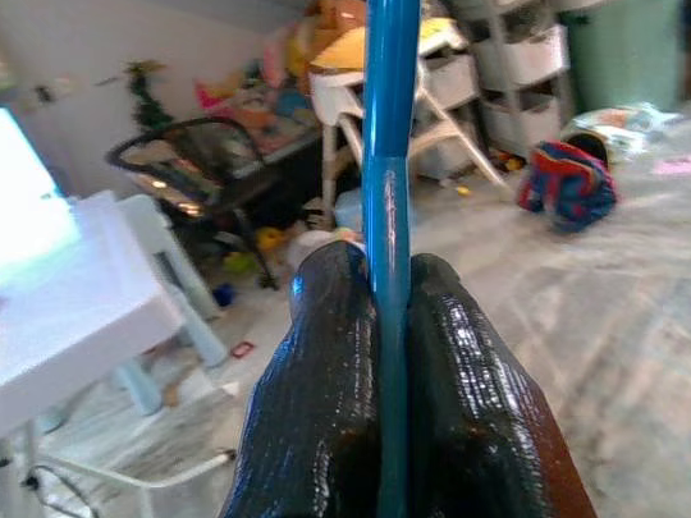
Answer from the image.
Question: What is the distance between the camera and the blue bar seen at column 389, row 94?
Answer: 9.6 cm

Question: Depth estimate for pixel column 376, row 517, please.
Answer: 6.5 cm

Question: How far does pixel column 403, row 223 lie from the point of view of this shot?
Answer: 9.6 cm

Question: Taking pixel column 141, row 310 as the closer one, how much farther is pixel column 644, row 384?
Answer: 61.6 cm

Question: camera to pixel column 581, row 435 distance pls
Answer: 104.1 cm

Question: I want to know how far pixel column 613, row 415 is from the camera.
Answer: 105.6 cm

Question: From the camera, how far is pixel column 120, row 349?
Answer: 48.0 cm

